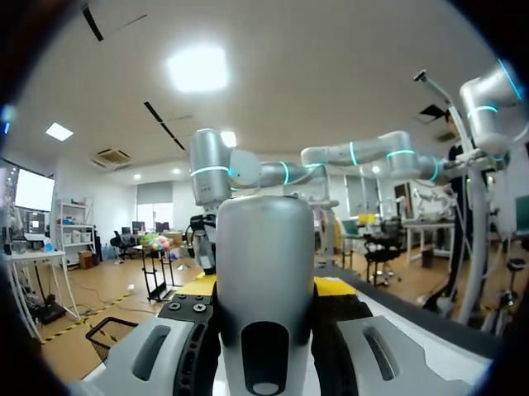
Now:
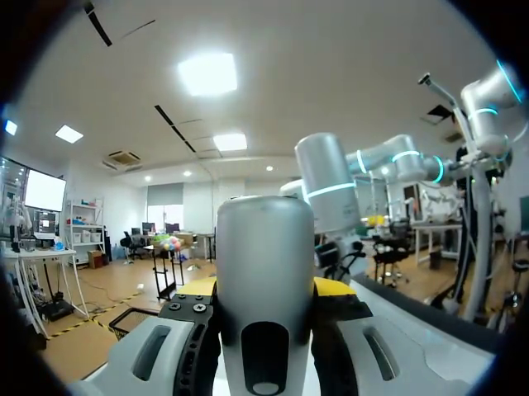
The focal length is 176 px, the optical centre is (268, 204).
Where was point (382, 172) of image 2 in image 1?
[373, 171]
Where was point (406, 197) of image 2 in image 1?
[397, 196]
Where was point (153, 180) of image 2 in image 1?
[142, 178]
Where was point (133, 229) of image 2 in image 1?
[123, 229]
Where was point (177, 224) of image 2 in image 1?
[167, 223]
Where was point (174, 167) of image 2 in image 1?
[163, 165]
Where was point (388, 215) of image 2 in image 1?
[378, 214]
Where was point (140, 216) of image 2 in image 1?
[130, 215]
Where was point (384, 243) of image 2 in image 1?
[376, 242]
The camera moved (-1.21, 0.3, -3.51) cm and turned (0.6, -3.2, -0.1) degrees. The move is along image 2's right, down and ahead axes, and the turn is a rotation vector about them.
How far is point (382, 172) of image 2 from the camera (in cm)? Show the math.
Match in image 1: (373, 171)
Lens distortion: too large to triangulate
Depth: about 438.7 cm
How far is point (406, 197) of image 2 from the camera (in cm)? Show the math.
Match in image 1: (397, 196)
Lens distortion: too large to triangulate
Depth: about 447.9 cm
